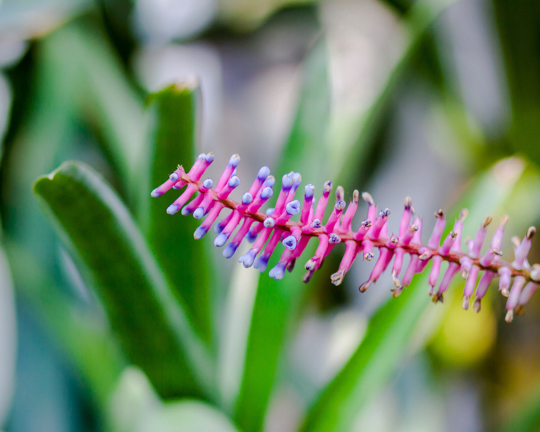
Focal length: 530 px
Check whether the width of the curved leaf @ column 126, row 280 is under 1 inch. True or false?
False.
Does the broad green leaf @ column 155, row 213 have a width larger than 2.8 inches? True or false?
False.
